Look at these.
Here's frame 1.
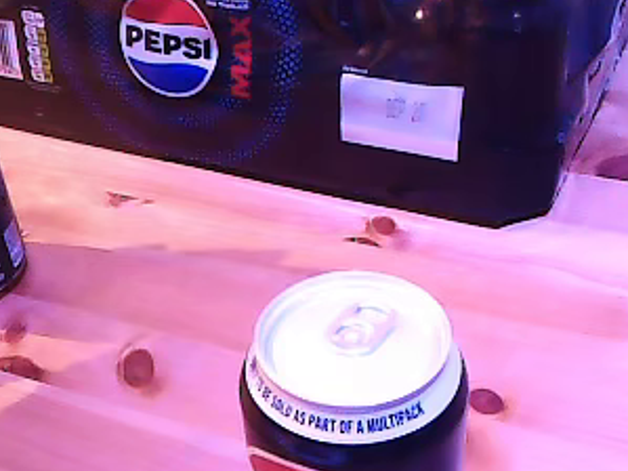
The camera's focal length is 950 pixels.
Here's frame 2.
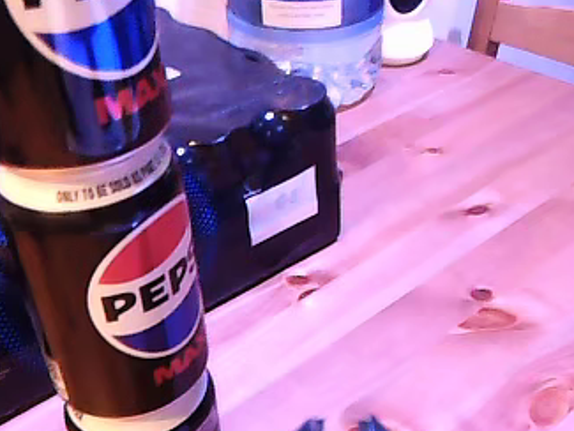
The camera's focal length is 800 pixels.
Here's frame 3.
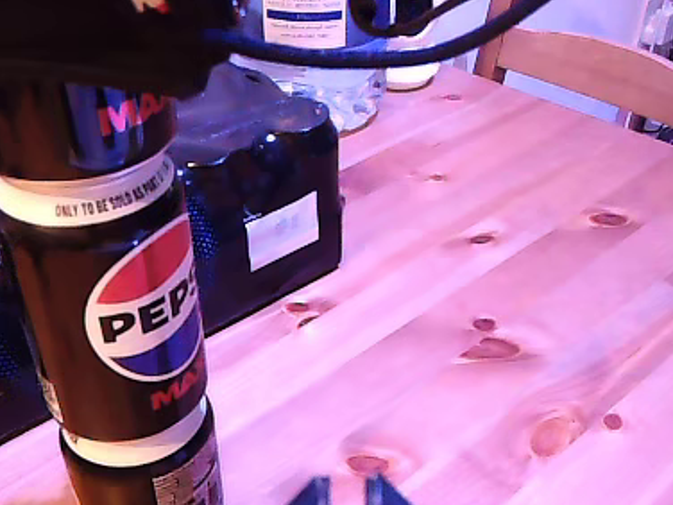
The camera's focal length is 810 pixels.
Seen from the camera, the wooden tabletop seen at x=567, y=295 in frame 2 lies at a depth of 54.6 cm.
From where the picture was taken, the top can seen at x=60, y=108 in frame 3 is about 23.2 cm away.
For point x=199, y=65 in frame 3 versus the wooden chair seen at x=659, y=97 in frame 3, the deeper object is the wooden chair seen at x=659, y=97 in frame 3.
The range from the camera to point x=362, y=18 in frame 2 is 74.6 cm.
